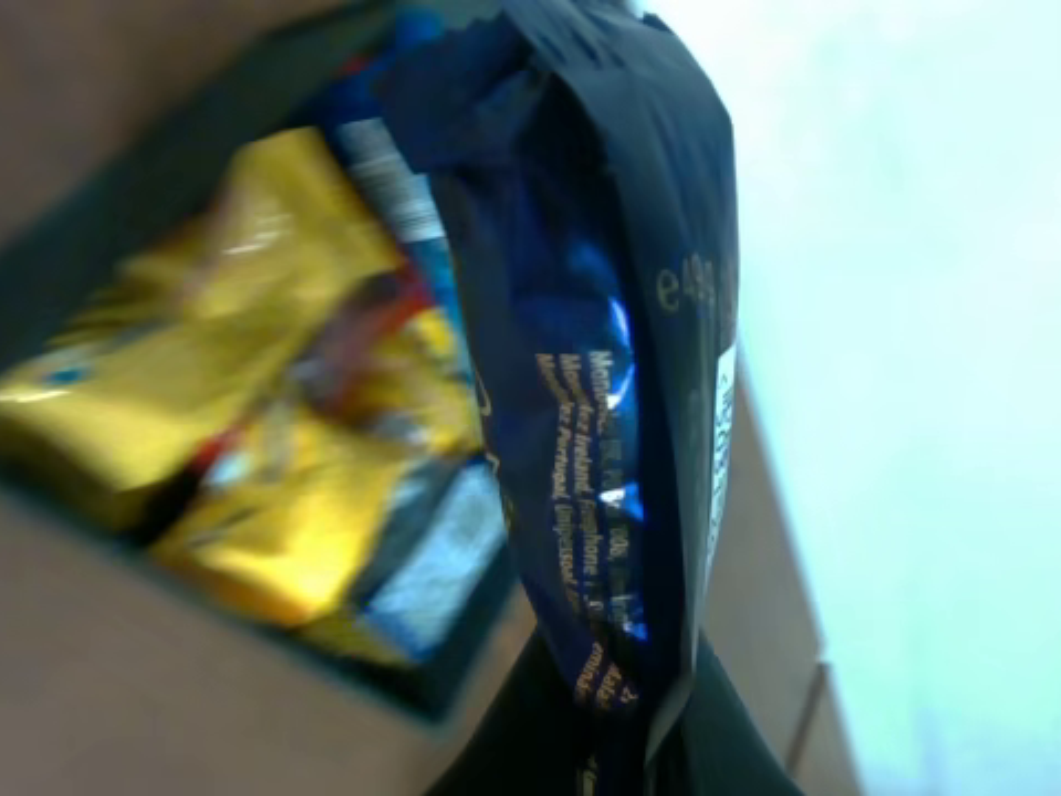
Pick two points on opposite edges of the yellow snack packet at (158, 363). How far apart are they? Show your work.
Real size: about 11.1 cm
Opposite edges: (36, 477), (348, 188)
Apparent size = sqrt((348 - 36)^2 + (477 - 188)^2) = 425 px
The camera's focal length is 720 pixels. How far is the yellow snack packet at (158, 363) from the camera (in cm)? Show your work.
Distance = focal length * real size / apparent size = 720 * 11.1 / 425 = 18.8 cm
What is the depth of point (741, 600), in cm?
73.1
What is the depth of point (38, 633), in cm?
22.9
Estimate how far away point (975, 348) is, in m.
0.547
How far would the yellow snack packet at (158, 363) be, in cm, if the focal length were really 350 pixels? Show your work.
Distance = focal length * real size / apparent size = 350 * 11.1 / 425 = 9.1 cm
